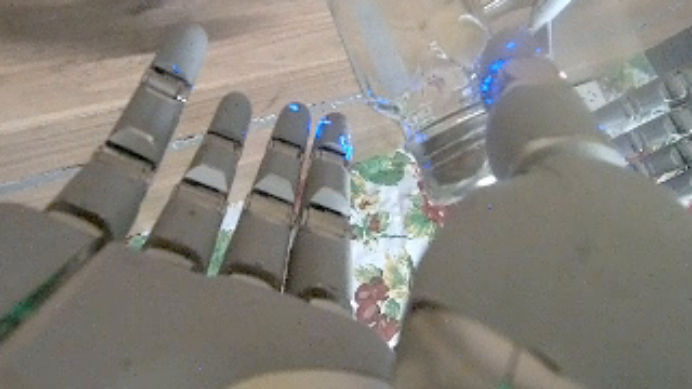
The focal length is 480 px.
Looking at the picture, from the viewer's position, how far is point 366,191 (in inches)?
25.87

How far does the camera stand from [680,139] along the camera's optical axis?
0.34 m

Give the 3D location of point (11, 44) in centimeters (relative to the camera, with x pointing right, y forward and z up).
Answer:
(-11.2, 15.3, 4.7)

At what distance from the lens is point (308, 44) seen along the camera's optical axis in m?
0.25

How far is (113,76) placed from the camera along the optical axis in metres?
0.20

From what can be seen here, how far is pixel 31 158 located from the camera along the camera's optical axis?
238mm

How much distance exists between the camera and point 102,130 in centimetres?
24.3

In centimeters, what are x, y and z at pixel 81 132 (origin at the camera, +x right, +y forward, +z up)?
(-13.4, 23.4, 2.9)

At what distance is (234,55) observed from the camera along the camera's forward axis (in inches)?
8.87

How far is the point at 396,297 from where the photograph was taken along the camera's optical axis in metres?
0.63

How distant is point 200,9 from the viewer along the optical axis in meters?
0.18
